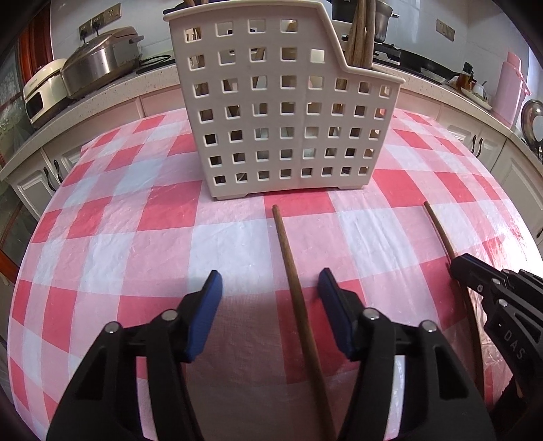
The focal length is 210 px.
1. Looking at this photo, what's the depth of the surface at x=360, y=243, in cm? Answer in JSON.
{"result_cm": 14.5}
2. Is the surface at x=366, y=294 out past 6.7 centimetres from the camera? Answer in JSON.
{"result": true}
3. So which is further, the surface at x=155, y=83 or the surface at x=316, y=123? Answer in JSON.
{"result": "surface at x=155, y=83"}
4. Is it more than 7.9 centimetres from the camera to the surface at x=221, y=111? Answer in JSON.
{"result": true}
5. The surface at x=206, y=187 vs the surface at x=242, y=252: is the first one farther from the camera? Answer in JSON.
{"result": true}
